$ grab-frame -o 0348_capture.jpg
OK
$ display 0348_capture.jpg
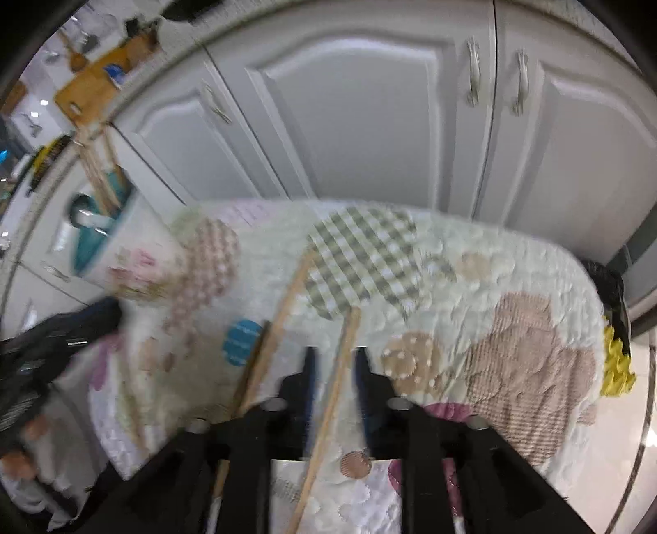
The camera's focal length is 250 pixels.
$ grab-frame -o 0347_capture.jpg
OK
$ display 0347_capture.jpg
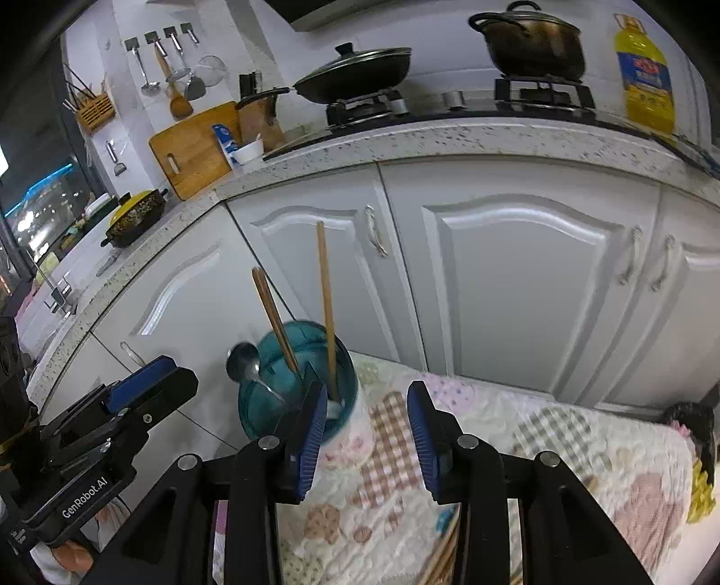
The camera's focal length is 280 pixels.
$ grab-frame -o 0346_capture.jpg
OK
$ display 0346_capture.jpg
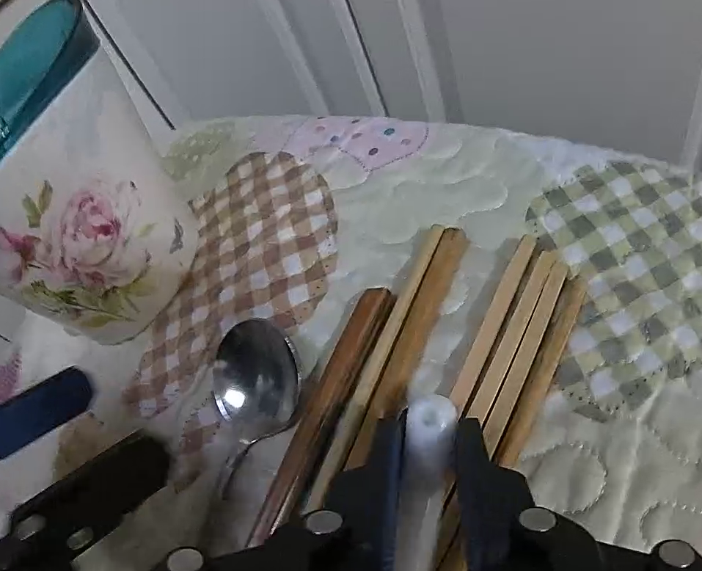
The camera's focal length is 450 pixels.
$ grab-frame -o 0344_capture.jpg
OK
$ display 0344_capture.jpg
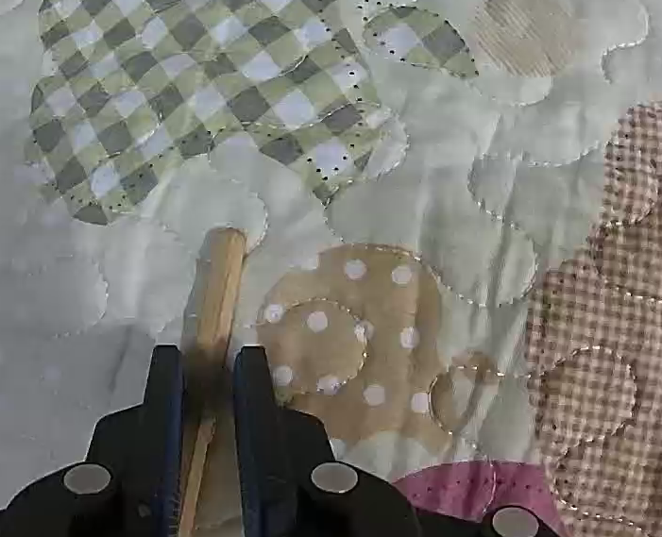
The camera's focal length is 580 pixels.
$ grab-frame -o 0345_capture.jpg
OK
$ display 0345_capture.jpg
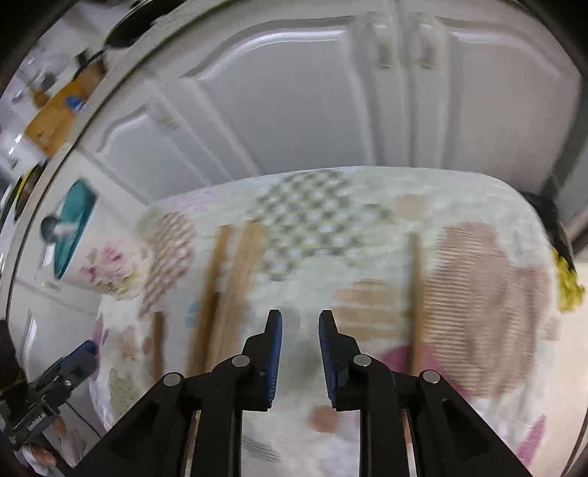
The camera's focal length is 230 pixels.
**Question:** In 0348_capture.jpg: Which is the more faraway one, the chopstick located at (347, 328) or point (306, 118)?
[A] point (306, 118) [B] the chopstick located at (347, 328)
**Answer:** A

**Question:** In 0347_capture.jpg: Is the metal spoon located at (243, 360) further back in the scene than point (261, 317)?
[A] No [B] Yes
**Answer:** A

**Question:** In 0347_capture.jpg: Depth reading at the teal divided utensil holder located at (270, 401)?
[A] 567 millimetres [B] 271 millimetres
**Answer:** B

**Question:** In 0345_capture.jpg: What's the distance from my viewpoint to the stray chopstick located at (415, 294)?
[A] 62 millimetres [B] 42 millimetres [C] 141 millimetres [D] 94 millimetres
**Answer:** C

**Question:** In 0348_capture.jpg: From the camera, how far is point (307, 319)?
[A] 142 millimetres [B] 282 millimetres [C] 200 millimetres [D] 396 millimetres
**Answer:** C

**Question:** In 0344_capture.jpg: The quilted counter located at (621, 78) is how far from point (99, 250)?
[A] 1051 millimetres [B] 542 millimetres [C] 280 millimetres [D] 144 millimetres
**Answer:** D

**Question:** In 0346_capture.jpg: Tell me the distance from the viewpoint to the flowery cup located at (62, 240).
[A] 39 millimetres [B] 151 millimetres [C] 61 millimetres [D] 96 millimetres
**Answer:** B

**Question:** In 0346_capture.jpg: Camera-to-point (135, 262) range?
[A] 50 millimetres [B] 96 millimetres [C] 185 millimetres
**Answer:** C

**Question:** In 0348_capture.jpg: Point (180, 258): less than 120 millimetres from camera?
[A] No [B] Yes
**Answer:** A

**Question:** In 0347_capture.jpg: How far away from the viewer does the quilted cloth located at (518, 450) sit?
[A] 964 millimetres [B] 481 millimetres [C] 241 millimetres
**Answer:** C

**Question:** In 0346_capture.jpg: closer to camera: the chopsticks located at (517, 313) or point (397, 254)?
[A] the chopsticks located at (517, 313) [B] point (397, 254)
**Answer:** A

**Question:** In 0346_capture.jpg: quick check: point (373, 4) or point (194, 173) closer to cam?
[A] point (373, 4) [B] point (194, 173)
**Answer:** B

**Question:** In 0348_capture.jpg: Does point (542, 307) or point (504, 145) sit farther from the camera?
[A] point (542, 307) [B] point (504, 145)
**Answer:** B

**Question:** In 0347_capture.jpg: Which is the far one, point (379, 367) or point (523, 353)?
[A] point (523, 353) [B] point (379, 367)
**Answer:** A

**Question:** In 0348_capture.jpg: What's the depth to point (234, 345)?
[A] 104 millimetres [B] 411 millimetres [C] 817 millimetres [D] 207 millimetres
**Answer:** D

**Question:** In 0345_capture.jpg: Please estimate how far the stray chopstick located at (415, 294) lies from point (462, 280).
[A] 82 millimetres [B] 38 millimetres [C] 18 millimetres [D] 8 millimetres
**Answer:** B

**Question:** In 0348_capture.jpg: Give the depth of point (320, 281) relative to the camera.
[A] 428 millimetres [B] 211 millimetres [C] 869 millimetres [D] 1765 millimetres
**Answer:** B

